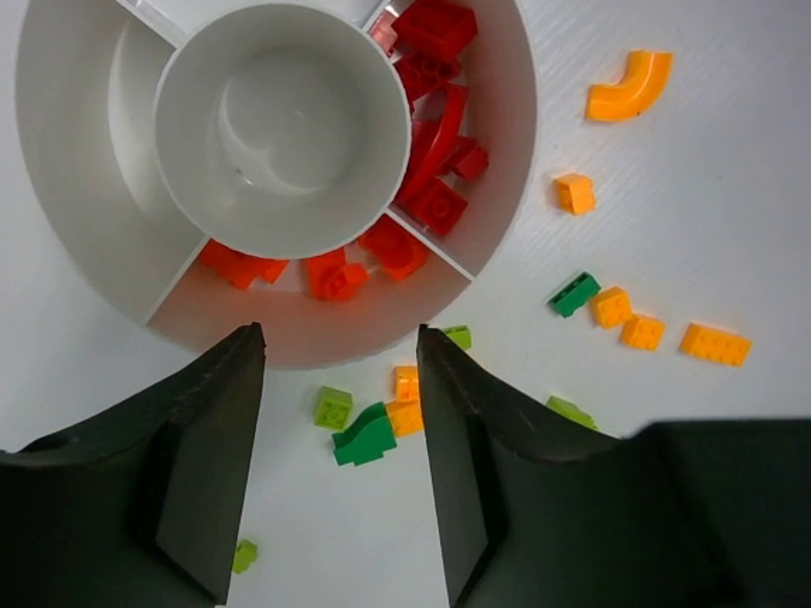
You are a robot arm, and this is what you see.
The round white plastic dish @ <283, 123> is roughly 0.06 m across.
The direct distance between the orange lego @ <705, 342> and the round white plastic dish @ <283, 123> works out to 0.24 m.
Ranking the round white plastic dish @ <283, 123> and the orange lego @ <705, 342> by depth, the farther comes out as the orange lego.
